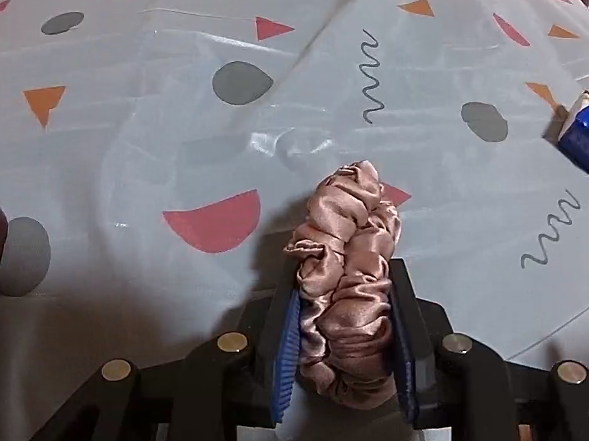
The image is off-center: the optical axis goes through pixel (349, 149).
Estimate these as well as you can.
[request] Tell me the x, y and z of the pink satin scrunchie as seen from the camera, in centimeters, with x right, y down, z forward.
[reply] (0.3, 1.4, 11.6)
